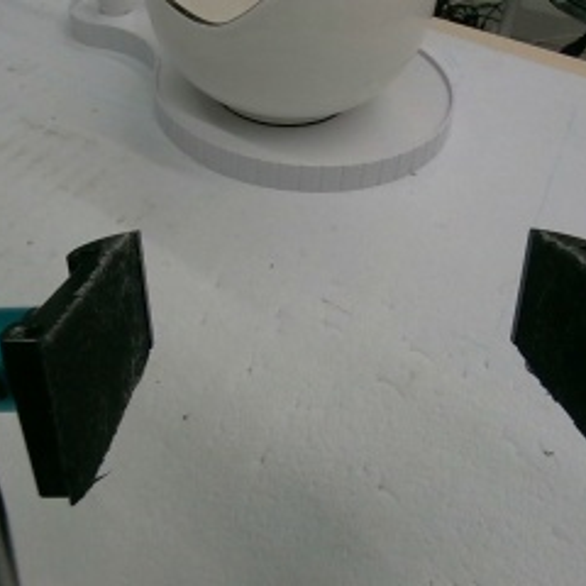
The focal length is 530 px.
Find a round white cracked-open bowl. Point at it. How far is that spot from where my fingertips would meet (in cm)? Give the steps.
Where the fingertips would meet: pixel (332, 323), depth: about 11.2 cm
Round white cracked-open bowl: pixel (291, 59), depth: about 21.2 cm
Ahead = object depth - fingertip depth = 21.2 - 11.2 = 10.0 cm
Right of the fingertips: about -0.8 cm
Down from the fingertips: about -10.0 cm
Distance = sqrt(ahead^2 + right^2 + down^2) = sqrt(10.0^2 + (-0.8)^2 + (-10.0)^2) = 14.2 cm
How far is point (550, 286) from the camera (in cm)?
10.0
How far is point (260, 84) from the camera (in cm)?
22.5
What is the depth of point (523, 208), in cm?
25.5
